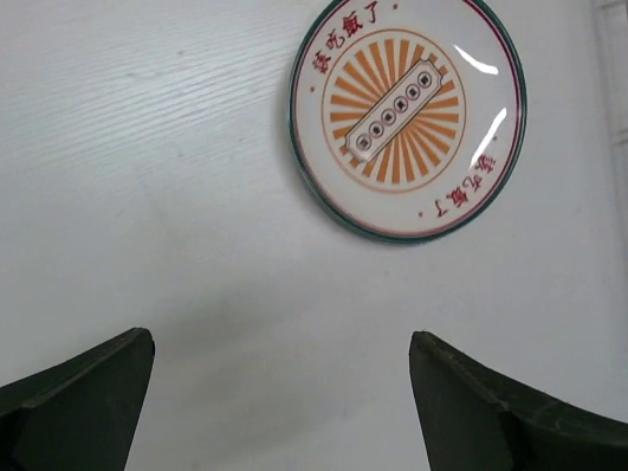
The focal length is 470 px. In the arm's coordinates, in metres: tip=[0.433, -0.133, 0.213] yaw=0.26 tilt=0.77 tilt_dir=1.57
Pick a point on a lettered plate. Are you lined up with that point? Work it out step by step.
Lettered plate: pixel (407, 107)
Where the gripper would land if lowered straight down: (225, 271)
Error right in the image ~ 0.131 m
Error up in the image ~ 0.118 m
Image right, in the arm's axes = (cos(yaw), sin(yaw)) = (cos(0.26), sin(0.26)) = (0.966, 0.257)
Image up, in the arm's axes = (-sin(yaw), cos(yaw)) = (-0.257, 0.966)
Move = error right * image right + error up * image up = 0.131 * (0.966, 0.257) + 0.118 * (-0.257, 0.966) = (0.096, 0.148) m
Goal = tip + move = (0.433, -0.133) + (0.096, 0.148) = (0.529, 0.015) m
Distance to move = sqrt(0.096**2 + 0.148**2) = 0.176 m
Lined up (within 0.02 m)? 0.176 >= 0.02, so no
